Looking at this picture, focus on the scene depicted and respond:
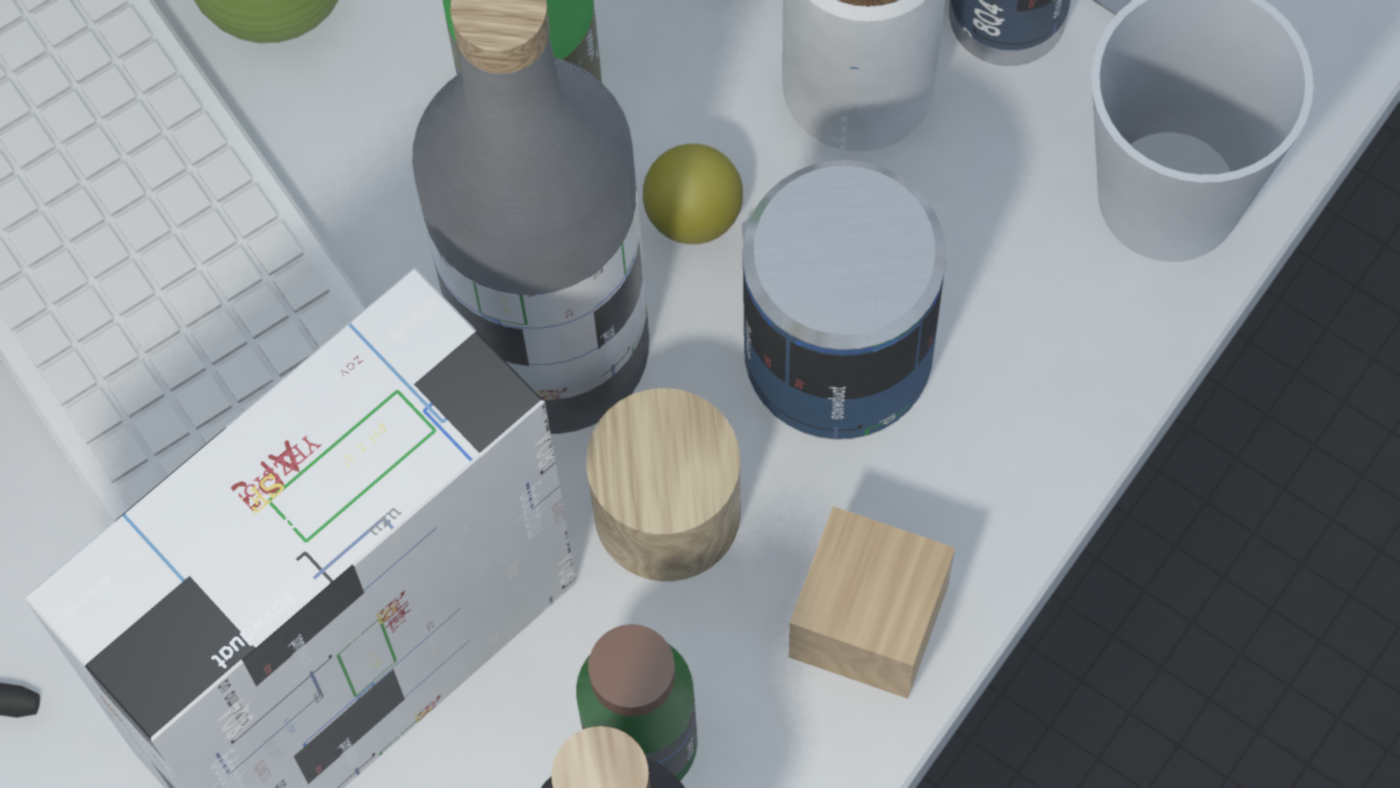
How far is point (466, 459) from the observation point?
114.0 cm

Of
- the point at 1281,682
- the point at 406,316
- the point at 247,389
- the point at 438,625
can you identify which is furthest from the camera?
the point at 1281,682

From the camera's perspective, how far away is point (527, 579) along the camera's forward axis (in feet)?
4.231

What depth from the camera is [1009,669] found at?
228.5 cm

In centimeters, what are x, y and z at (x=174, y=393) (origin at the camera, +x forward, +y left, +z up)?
(135.8, 20.4, 0.0)

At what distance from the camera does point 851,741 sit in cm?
132.2

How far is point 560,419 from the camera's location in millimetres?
1349

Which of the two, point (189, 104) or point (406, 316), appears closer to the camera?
point (406, 316)

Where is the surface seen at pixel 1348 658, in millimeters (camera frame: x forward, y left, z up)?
(2283, -423, -173)

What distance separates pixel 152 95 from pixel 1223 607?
1.091 meters

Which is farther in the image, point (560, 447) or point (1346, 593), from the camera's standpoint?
point (1346, 593)

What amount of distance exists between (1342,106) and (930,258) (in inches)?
9.12

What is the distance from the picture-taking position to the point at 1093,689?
227.9 centimetres

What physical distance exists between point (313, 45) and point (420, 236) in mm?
96

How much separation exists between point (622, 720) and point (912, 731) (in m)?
0.141

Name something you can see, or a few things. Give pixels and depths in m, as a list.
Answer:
- cup (1193, 118): 1.386 m
- block (870, 602): 1.290 m

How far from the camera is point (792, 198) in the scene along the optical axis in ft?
4.190

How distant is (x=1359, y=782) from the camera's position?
2.256 meters
